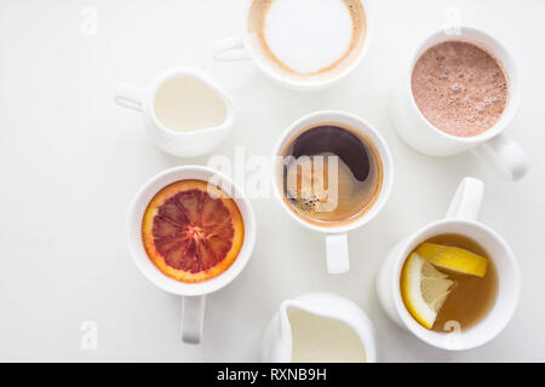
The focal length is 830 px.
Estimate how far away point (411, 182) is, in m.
0.56
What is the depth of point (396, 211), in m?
0.56
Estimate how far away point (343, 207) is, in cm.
54.1
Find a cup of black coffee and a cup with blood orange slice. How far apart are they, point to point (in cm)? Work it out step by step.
Cup of black coffee: at (332, 177), depth: about 54.3 cm
Cup with blood orange slice: at (190, 236), depth: about 52.4 cm
Gap in the image plane: about 9.9 cm
Depth gap = 54.3 - 52.4 = 1.9 cm
Distance = sqrt(gap in the image plane^2 + depth gap^2) = sqrt(9.9^2 + 1.9^2) = 10.1 cm
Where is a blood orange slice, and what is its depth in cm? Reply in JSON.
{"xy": [191, 230], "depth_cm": 52.4}
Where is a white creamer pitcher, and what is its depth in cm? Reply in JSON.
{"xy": [319, 331], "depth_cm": 52.4}
